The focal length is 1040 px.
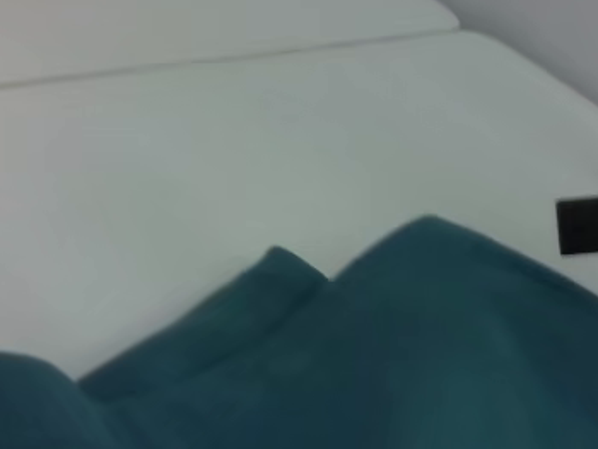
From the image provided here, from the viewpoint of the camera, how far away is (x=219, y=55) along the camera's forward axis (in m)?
0.502

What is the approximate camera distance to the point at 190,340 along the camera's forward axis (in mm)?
305

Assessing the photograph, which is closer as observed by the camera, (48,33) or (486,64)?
(48,33)

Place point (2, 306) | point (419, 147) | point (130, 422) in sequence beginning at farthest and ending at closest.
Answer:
point (419, 147)
point (2, 306)
point (130, 422)

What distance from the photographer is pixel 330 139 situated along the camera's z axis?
48.0 centimetres

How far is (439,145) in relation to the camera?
0.527 metres

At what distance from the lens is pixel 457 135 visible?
1.800ft

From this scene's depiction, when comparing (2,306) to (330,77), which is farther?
(330,77)

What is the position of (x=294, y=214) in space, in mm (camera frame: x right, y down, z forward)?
(-2, -4, 409)

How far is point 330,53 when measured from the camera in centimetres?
56.8

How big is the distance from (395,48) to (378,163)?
16.1 cm

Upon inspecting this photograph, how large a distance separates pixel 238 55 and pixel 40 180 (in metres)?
0.184

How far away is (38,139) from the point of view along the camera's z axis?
37.2 centimetres

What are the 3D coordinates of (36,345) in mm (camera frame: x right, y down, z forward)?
(-73, 34, 285)

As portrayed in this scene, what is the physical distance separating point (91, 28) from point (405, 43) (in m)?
0.232

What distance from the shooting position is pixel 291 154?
17.69 inches

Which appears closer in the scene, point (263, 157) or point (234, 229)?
point (234, 229)

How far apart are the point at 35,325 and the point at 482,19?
1.702 feet

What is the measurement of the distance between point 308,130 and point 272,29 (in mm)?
105

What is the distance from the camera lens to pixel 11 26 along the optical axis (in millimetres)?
433

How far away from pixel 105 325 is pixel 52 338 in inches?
0.76

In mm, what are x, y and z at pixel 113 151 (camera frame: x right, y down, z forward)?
(-70, -28, 388)

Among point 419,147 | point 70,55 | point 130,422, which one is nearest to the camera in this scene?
point 130,422
